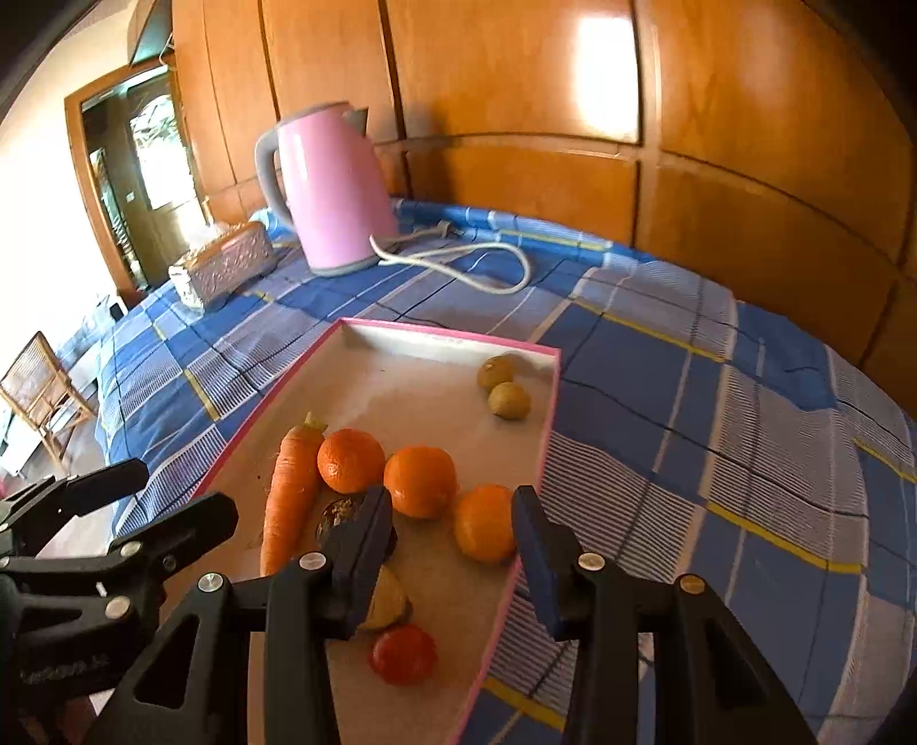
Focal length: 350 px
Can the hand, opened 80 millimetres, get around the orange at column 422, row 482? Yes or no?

Yes.

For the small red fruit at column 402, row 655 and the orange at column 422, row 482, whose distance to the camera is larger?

I think the orange.

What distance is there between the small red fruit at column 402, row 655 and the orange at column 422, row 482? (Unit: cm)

My estimate is 8.5 centimetres.

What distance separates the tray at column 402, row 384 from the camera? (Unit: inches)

It's roughly 10.6 inches from the lens.

